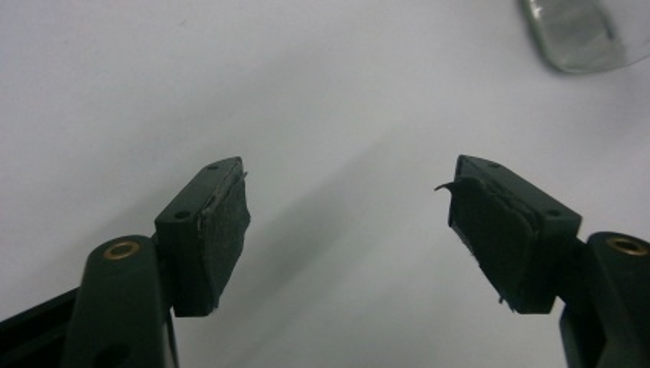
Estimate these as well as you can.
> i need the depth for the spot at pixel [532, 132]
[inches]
8 inches
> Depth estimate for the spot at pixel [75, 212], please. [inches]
5 inches
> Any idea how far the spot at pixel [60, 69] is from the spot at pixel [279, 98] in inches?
4 inches
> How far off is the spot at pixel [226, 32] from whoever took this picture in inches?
7 inches
